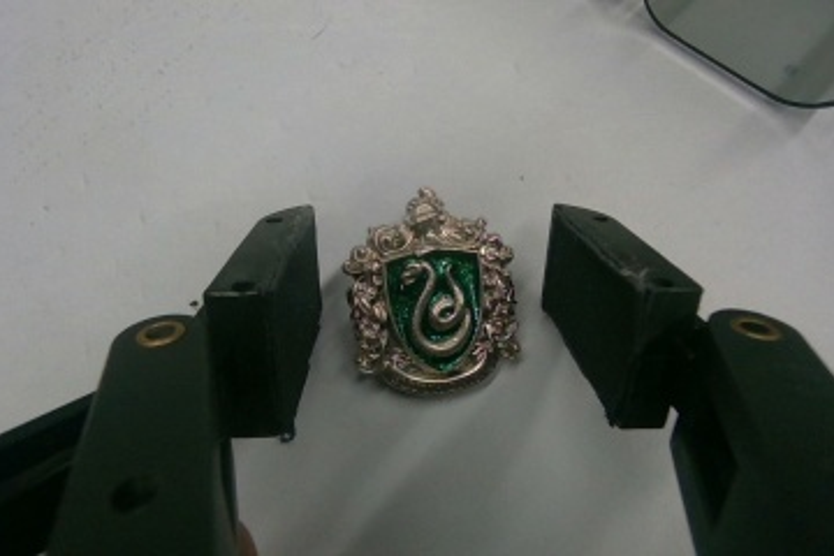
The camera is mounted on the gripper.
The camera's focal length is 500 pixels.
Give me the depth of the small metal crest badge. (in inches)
Looks like 3.8 in.

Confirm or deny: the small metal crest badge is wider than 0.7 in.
Yes.

